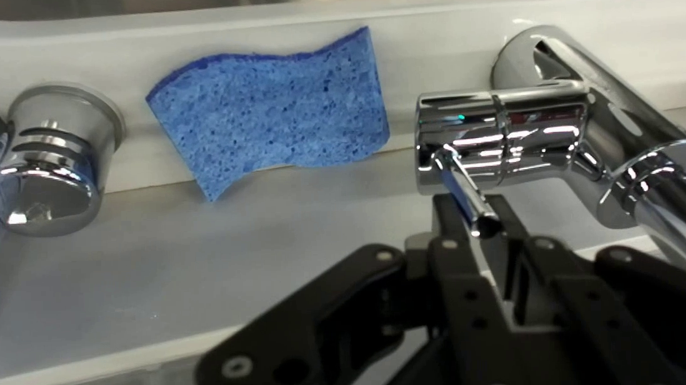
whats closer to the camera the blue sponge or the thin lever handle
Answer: the thin lever handle
